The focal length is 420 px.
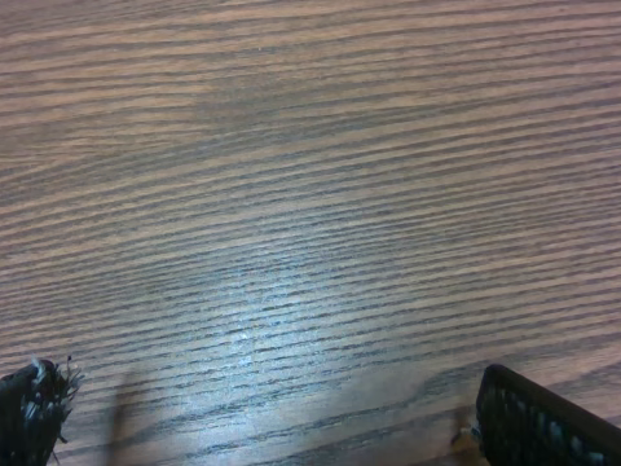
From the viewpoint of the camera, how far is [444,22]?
17.9 centimetres

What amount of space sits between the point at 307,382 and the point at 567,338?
3.04 inches

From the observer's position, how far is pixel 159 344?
12.4 centimetres

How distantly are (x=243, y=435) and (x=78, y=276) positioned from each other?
7.3 centimetres

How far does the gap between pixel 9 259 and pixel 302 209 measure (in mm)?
101

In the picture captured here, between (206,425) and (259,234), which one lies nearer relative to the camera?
(206,425)

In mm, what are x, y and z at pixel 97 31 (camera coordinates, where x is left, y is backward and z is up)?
(94, -176, 89)

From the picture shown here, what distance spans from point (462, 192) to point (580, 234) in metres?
0.038

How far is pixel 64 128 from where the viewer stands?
0.155 m

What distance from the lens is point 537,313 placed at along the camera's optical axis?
131 millimetres

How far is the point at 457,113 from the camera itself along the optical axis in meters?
0.161

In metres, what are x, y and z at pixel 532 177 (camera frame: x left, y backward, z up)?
(-0.076, -0.150, 0.019)

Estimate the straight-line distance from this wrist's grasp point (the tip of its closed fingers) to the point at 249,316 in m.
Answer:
0.037

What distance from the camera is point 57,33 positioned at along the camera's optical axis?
175mm

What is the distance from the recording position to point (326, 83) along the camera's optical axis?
0.166m

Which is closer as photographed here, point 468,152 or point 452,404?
point 452,404

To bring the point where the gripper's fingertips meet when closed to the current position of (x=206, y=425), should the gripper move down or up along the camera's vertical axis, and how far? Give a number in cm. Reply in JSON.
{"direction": "down", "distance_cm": 2.0}

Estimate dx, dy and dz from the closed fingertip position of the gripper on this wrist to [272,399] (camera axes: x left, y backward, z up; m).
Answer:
(0.003, -0.025, -0.013)

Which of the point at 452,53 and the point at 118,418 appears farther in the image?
the point at 452,53

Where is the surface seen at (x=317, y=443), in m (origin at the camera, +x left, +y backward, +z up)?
(-0.002, -0.115, -0.058)

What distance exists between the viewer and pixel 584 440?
2.71 inches

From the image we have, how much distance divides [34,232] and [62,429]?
0.217 ft

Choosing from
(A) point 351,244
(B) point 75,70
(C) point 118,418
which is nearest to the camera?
(C) point 118,418

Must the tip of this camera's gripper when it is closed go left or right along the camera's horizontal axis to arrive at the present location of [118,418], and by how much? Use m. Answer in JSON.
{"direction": "left", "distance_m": 0.047}

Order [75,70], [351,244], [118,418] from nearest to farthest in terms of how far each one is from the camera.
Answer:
[118,418], [351,244], [75,70]

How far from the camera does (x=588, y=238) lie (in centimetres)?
14.2

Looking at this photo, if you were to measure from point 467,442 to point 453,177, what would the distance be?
0.271 ft
